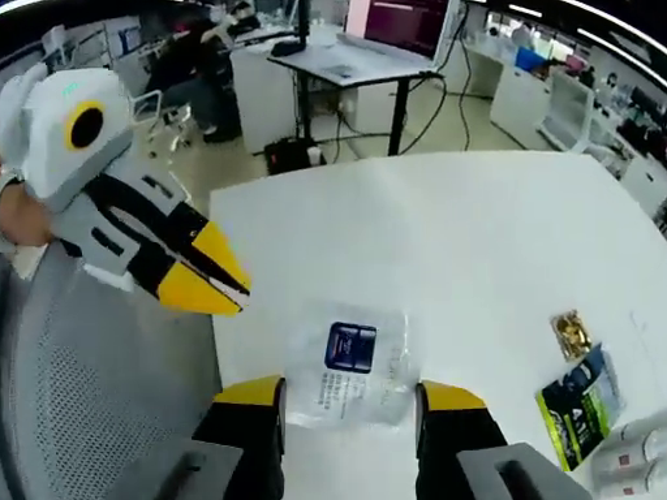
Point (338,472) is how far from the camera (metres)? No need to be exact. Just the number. 0.17
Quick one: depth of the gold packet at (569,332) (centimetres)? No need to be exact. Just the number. 24
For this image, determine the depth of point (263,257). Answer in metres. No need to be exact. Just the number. 0.31
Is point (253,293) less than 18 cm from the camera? No.
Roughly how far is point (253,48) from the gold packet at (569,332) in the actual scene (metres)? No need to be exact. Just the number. 1.78
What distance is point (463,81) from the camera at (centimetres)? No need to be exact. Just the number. 274
